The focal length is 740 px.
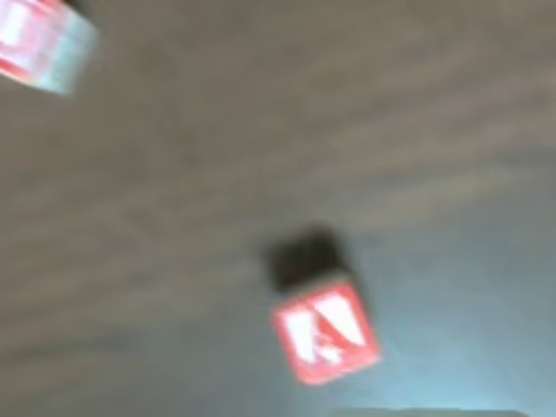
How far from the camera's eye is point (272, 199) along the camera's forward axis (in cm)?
29.3

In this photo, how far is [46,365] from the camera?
0.994 ft

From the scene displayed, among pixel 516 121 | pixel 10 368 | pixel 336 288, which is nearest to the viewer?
pixel 336 288

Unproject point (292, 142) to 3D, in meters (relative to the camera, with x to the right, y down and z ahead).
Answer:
(0.007, -0.025, 0.291)

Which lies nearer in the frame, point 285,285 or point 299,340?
point 299,340

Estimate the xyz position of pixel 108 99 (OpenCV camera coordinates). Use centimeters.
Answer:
(-6.1, -4.0, 29.5)

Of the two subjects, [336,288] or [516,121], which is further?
[516,121]

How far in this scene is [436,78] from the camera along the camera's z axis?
285mm

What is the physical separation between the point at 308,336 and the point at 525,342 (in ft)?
0.304

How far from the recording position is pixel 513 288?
0.941 ft

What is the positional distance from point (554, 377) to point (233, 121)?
164 mm

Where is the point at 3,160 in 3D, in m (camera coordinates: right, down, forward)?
(-0.100, -0.017, 0.300)

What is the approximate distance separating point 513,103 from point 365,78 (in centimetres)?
5.9

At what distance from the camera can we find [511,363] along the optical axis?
0.947ft

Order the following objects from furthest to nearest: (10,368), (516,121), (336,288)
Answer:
1. (10,368)
2. (516,121)
3. (336,288)

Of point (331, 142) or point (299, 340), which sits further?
point (331, 142)

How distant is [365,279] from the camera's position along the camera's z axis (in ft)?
0.956

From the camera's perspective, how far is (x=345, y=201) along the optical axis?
0.290 meters

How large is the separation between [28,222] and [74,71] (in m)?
0.059

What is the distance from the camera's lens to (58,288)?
301 mm

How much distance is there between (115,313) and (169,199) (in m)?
0.049

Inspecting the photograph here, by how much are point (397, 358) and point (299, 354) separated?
49mm

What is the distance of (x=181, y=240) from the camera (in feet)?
0.971
